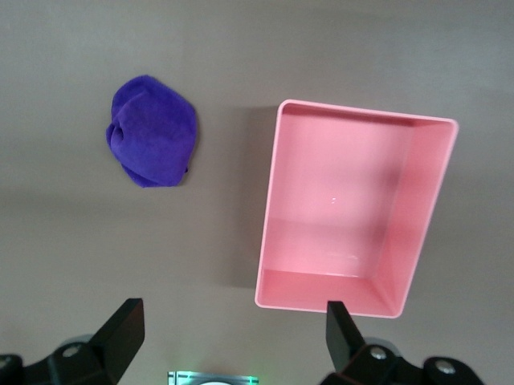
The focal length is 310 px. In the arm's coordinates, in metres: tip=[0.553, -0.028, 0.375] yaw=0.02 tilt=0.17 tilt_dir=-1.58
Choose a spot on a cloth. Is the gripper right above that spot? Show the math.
Cloth: pixel (152, 143)
Spot straight below the gripper: (251, 165)
Offset right in the image ≈ -0.145 m
Offset up in the image ≈ 0.047 m
Image right, in the arm's axes = (cos(yaw), sin(yaw)) = (cos(0.02), sin(0.02)) = (1.000, 0.020)
Image up, in the arm's axes = (-sin(yaw), cos(yaw)) = (-0.020, 1.000)
Move = offset right × image right + offset up × image up = -0.145 × (1.000, 0.020) + 0.047 × (-0.020, 1.000) = (-0.146, 0.044) m
Goal = tip + move = (0.553, -0.028) + (-0.146, 0.044) = (0.407, 0.016) m
Distance to move = √((-0.146)² + 0.044²) = 0.152 m
Lined up (within 0.02 m)? 0.152 ≥ 0.02, so no
